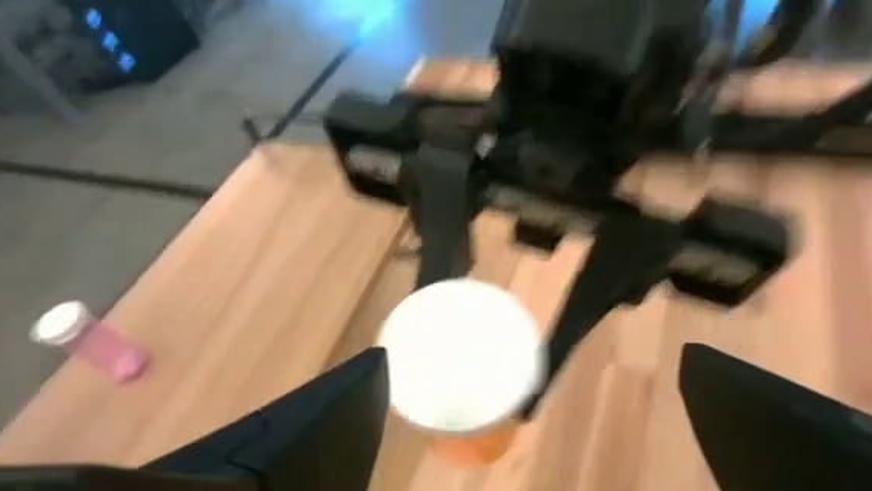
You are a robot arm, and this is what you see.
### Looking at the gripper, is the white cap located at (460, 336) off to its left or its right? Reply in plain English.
The lateral correction needed for the white cap located at (460, 336) is to the left.

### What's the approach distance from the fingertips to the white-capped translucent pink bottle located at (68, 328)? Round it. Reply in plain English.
Moving straight along its axis, the tool tip reaches the level of the white-capped translucent pink bottle located at (68, 328) after 0.16 m.

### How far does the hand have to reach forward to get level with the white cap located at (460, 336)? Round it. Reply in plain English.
Counting only the direction the gripper points, the white cap located at (460, 336) is ahead of the jaw tips by 0.03 m.

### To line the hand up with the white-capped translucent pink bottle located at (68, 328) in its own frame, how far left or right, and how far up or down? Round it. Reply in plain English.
To center the white-capped translucent pink bottle located at (68, 328) on the tool axis, the gripper moves 0.26 m left and 0.07 m down.

